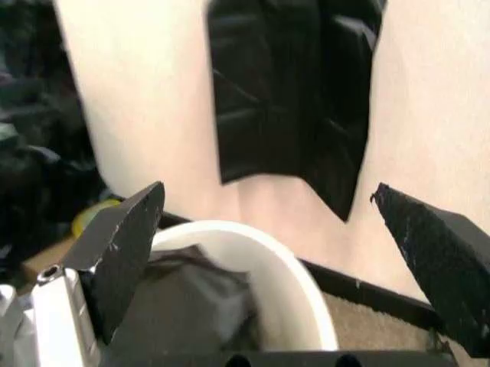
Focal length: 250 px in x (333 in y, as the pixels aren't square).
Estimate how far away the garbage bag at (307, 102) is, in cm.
39.7
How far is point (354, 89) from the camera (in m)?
0.35
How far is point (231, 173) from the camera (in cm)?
50.5
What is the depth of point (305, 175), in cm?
49.9
